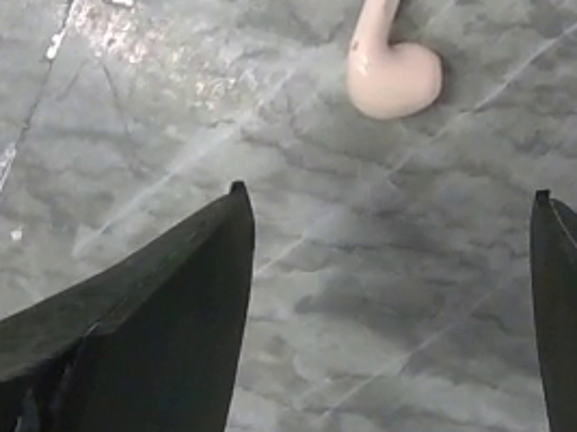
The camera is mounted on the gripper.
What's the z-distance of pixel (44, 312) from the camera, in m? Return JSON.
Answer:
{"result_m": 0.102}
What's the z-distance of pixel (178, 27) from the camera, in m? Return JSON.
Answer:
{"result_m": 0.179}
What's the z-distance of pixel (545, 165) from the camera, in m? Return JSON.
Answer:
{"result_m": 0.171}
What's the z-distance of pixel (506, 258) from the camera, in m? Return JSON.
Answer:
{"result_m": 0.179}
